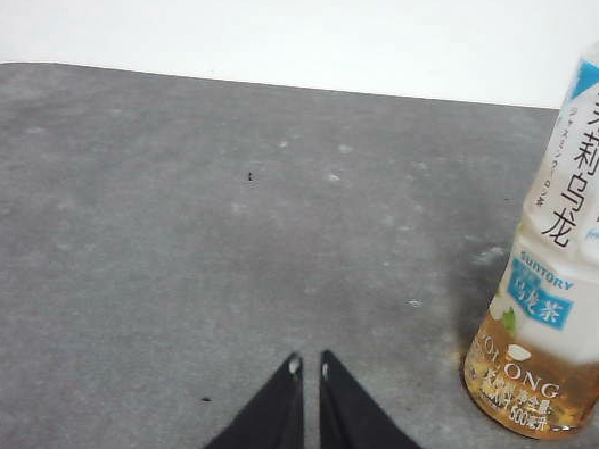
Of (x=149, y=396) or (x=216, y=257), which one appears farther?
(x=216, y=257)

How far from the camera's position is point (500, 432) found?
24.9 cm

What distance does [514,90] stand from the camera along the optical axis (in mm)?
701

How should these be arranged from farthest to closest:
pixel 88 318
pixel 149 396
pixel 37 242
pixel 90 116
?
pixel 90 116 > pixel 37 242 > pixel 88 318 > pixel 149 396

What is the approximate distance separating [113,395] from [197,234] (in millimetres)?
148

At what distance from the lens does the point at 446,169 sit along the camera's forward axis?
1.677 ft

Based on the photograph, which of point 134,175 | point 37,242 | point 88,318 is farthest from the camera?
point 134,175

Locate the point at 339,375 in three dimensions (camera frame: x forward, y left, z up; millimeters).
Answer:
(106, -8, -31)

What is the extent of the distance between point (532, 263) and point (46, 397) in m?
0.227

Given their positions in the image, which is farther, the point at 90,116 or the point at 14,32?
the point at 14,32

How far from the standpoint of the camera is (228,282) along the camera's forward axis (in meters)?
0.334

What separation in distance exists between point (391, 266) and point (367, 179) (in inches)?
5.46

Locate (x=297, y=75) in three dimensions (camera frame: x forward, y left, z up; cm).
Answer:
(68.7, 0.2, 19.5)

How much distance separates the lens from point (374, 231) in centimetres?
40.2

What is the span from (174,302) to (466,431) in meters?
0.178

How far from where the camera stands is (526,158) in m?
0.554

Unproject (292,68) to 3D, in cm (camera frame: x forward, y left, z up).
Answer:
(68.3, 0.9, 20.3)

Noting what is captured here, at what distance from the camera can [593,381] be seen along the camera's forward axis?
0.216m

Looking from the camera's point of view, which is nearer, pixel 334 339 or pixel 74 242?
pixel 334 339

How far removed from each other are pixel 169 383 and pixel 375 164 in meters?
0.319

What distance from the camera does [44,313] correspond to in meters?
0.297

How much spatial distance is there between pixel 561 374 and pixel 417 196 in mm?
259

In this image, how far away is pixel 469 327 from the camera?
313mm
